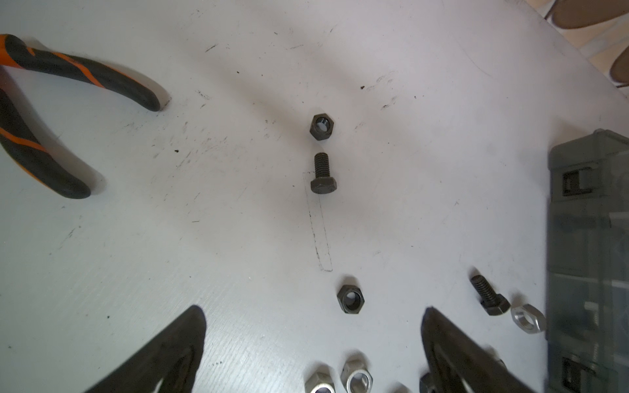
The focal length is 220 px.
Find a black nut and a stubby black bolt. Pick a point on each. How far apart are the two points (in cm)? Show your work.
Black nut: at (350, 298), depth ≈ 20.1 cm
Stubby black bolt: at (324, 183), depth ≈ 19.2 cm
Difference in the image plane ≈ 10.1 cm
Depth difference = 20.1 - 19.2 = 0.9 cm
Total distance = √(difference in the image plane² + depth difference²) = √(10.1² + 0.9²) = 10.1 cm
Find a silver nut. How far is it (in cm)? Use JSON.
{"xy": [529, 318], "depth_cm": 22.4}
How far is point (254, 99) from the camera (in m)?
0.21
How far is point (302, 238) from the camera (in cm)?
20.2
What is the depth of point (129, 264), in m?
0.17
